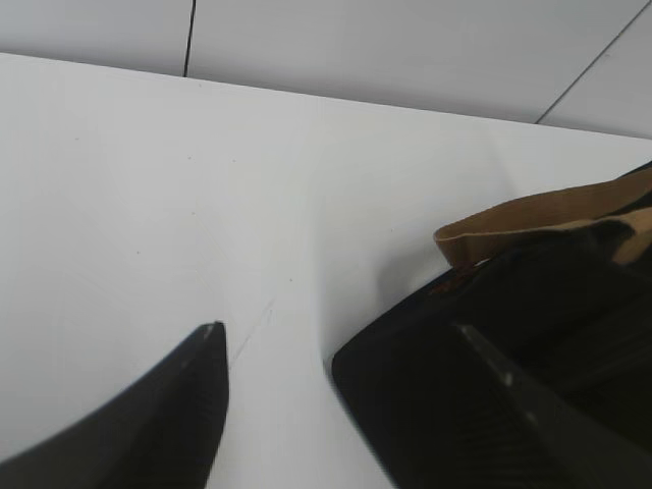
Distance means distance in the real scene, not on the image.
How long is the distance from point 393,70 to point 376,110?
3.6cm

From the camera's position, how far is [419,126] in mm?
441

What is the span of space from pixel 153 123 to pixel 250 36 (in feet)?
0.33

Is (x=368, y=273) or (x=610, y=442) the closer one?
(x=610, y=442)

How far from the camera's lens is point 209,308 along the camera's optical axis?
0.968ft

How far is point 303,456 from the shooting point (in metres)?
0.27

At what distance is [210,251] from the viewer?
314 mm

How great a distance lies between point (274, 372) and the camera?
28.9 centimetres

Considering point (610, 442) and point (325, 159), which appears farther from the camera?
point (325, 159)

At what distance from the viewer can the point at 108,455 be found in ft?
0.22

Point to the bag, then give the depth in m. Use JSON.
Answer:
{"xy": [571, 295], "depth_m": 0.172}

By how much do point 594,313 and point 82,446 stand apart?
159 mm

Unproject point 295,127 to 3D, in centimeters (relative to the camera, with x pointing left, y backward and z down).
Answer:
(2.4, -39.1, -7.8)

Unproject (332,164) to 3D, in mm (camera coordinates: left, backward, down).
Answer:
(-5, -384, -48)

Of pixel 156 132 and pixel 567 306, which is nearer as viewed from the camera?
pixel 567 306

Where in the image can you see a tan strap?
(530, 218)

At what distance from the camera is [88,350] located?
10.33 inches

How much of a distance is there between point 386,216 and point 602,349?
0.712ft

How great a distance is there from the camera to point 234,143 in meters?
0.36
